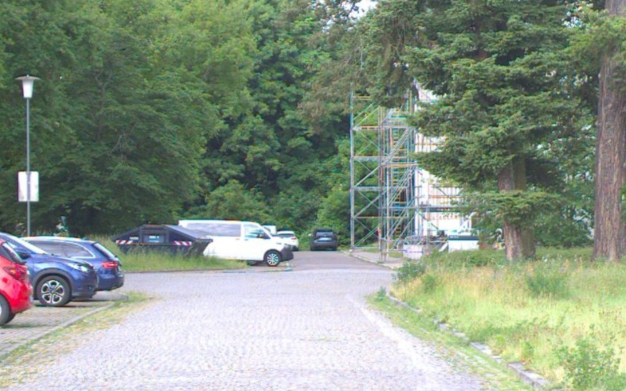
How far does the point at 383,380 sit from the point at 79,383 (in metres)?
3.16

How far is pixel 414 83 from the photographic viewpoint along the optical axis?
61979 mm

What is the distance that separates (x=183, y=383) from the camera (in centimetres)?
2371

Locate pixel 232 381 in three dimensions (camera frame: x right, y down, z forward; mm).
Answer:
(-814, 1866, 23579)

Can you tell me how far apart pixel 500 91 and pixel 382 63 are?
16.1ft

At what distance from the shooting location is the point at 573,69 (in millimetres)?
59638

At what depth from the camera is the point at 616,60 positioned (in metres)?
57.3

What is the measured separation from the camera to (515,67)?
59.1 metres

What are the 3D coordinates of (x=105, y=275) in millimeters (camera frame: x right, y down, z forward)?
(-4280, 1632, 48309)

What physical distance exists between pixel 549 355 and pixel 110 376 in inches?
187

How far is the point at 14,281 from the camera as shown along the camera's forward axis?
37932mm

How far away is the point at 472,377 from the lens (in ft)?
81.3

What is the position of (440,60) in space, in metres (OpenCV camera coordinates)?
(3.27, -3.43, 59.67)

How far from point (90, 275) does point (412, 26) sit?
1550 centimetres

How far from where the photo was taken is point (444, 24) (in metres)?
61.1

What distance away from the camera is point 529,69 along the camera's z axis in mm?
59332
